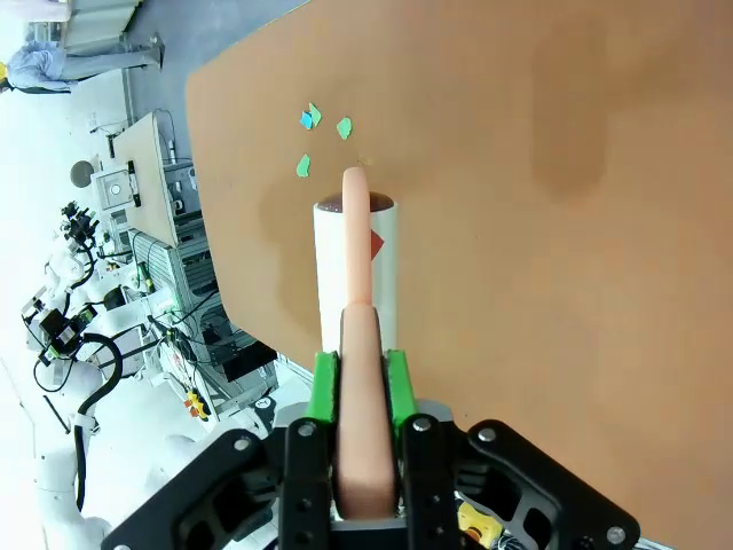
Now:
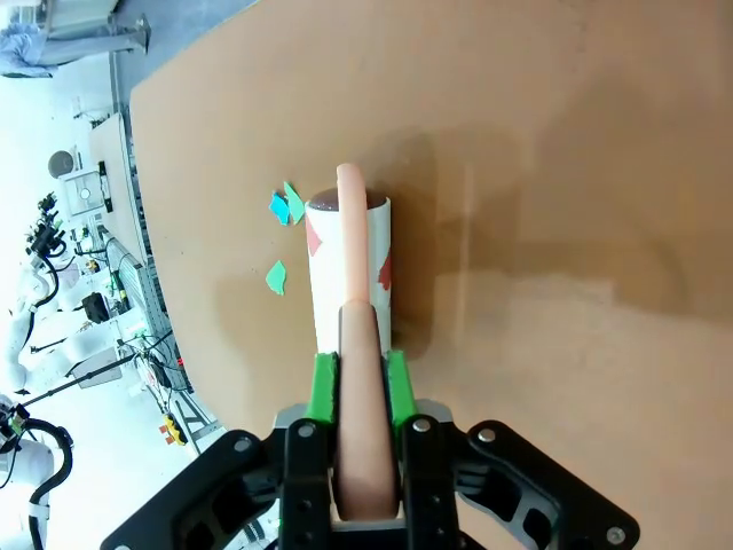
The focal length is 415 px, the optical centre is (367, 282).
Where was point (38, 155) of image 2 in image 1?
[59, 166]
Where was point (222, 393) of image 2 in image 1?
[256, 296]
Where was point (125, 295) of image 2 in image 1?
[151, 283]
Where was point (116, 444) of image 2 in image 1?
[137, 436]
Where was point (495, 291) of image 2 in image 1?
[411, 126]
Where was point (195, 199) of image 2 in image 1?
[246, 139]
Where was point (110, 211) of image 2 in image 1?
[138, 206]
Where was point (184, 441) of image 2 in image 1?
[208, 414]
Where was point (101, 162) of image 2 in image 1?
[130, 161]
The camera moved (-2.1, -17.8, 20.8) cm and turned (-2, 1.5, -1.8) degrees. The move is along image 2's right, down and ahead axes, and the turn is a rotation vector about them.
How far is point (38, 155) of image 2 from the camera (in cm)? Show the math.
In image 1: (59, 166)
Lens distortion: too large to triangulate
Estimated depth ≈ 347.1 cm
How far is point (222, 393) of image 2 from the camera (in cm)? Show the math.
In image 1: (256, 296)
Lens distortion: too large to triangulate
Estimated depth ≈ 59.8 cm
